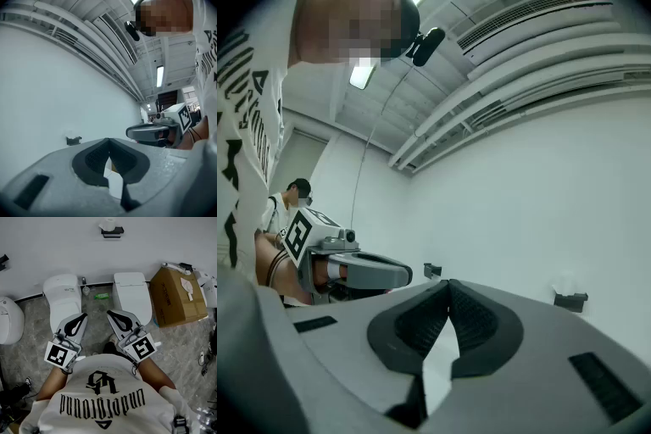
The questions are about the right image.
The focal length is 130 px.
| the spot at pixel x=342, y=219 distance from lens | 1.67 m |
| the spot at pixel x=416, y=132 depth value | 1.38 m |
| the spot at pixel x=364, y=246–the spot at pixel x=551, y=204 distance | 2.17 m |
| deeper object, the spot at pixel x=551, y=204 vs the spot at pixel x=364, y=246 | The spot at pixel x=364, y=246 |
| the spot at pixel x=429, y=253 camera distance | 1.41 m |
| distance between the spot at pixel x=337, y=204 and the spot at pixel x=342, y=219 | 0.24 m |
